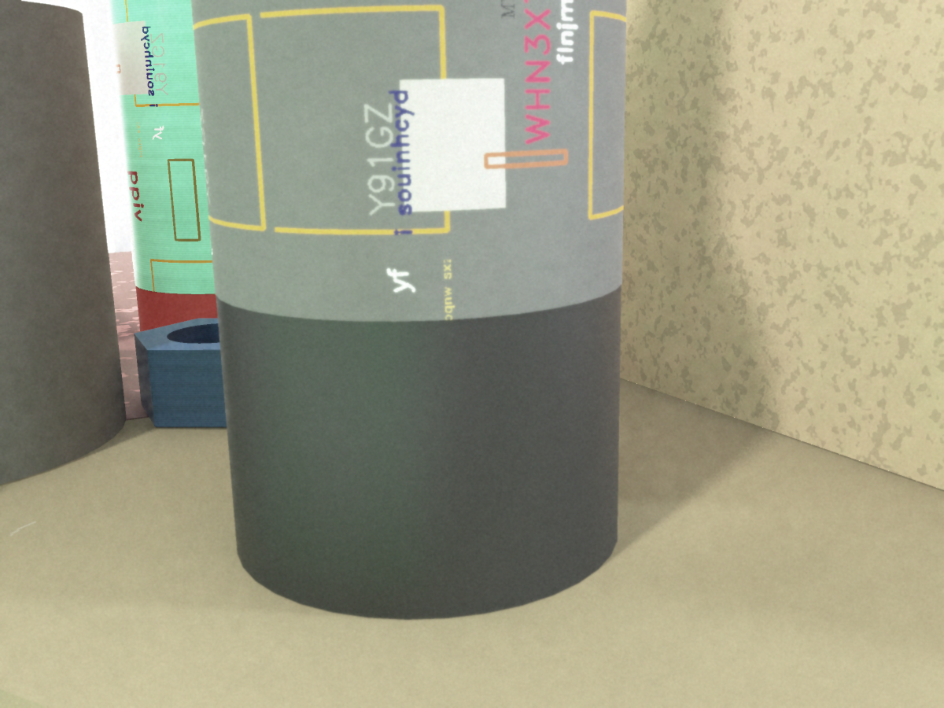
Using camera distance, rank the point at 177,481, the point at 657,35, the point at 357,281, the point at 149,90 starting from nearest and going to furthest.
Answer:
the point at 357,281 → the point at 177,481 → the point at 657,35 → the point at 149,90

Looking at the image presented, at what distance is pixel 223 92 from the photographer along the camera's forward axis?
126mm

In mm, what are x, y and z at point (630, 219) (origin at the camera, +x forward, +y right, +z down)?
(233, 37, -31)

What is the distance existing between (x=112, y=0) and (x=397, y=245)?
19.7 centimetres

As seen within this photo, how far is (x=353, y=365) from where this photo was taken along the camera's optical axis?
0.124 metres

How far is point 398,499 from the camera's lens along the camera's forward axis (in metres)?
0.128

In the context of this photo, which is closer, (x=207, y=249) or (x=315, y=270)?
(x=315, y=270)

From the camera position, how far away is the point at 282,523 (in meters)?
0.135

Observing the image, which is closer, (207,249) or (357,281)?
(357,281)

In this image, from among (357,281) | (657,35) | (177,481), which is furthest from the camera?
(657,35)

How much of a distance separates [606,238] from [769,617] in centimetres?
5.4

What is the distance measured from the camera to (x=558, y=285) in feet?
0.419

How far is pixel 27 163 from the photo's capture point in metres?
0.179

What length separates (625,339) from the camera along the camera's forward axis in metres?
0.241

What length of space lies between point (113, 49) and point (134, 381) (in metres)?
0.098

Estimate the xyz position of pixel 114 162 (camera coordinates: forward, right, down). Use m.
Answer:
(4.952, -1.761, -0.943)

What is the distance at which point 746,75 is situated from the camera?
196mm

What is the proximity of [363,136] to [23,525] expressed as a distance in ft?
0.308

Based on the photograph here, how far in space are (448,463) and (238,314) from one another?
0.034 meters

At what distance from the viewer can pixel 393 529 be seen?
0.129 meters

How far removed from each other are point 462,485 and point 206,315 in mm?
175

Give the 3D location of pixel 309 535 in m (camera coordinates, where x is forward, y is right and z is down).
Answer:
(0.133, -0.021, 0.024)

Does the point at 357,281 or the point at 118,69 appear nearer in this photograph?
the point at 357,281
